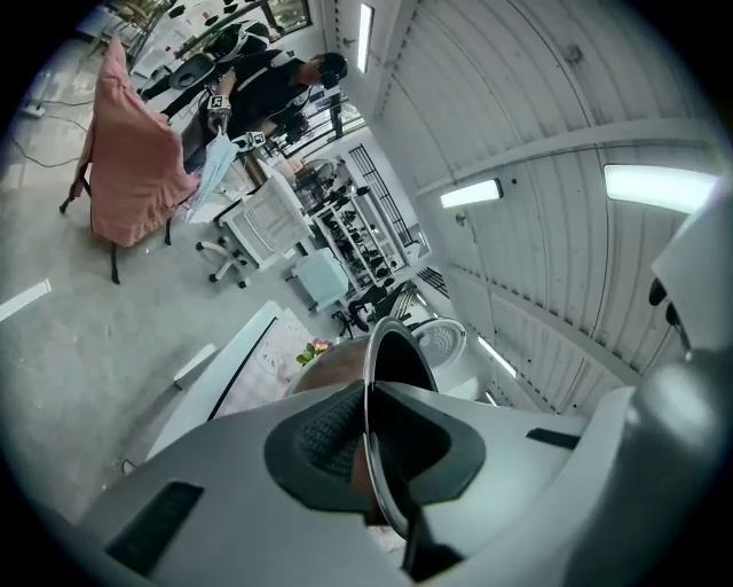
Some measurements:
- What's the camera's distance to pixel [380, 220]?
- 349 centimetres.
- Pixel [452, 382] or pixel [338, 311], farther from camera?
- Pixel [452, 382].
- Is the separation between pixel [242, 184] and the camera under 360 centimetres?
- Yes.
